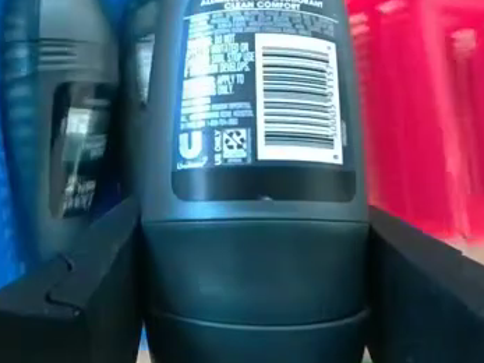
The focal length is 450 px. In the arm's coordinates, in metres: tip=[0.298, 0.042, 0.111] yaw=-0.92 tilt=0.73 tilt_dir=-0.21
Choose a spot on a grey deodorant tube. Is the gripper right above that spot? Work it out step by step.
Grey deodorant tube: pixel (257, 120)
Where the gripper would land: (109, 203)
Error right in the image ≈ -0.018 m, after correcting for the viewing angle (in raw pixels, the point is right of the landing spot)
Error up in the image ≈ 0.019 m
Image right, in the arm's axes = (cos(yaw), sin(yaw)) = (cos(-0.92), sin(-0.92)) = (0.606, -0.796)
Image up, in the arm's axes = (-sin(yaw), cos(yaw)) = (0.796, 0.606)
Move = error right × image right + error up × image up = -0.018 × (0.606, -0.796) + 0.019 × (0.796, 0.606) = (0.004, 0.026) m
New position = tip + move = (0.298, 0.042) + (0.004, 0.026) = (0.302, 0.068) m
Distance to move = √(0.004² + 0.026²) = 0.026 m
Lined up (within 0.02 m)? 0.026 ≥ 0.02, so no
